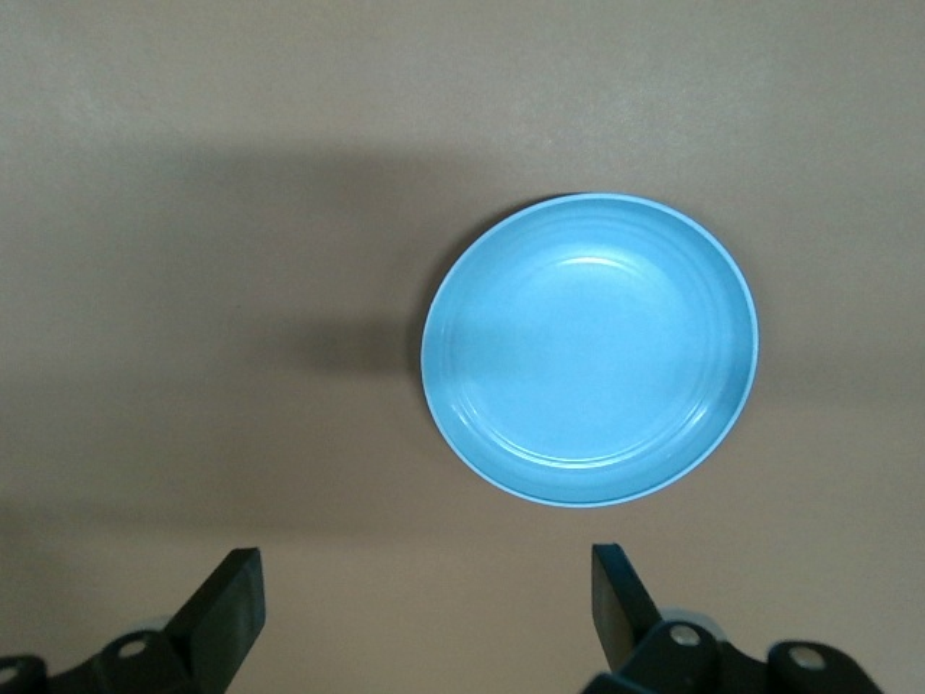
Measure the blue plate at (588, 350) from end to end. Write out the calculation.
Actual span ~ 19.5 cm
Opposite edges: (422, 349), (756, 349)
Apparent span = 756 - 422 = 334 px
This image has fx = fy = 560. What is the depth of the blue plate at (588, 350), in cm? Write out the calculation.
Distance from the camera = focal length * actual span / apparent span = 560 * 19.5 / 334 = 32.7 cm
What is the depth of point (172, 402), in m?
0.372
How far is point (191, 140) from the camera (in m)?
0.317
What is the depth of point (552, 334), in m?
0.346
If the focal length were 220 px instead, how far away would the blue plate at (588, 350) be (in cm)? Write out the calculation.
Distance from the camera = focal length * actual span / apparent span = 220 * 19.5 / 334 = 12.8 cm
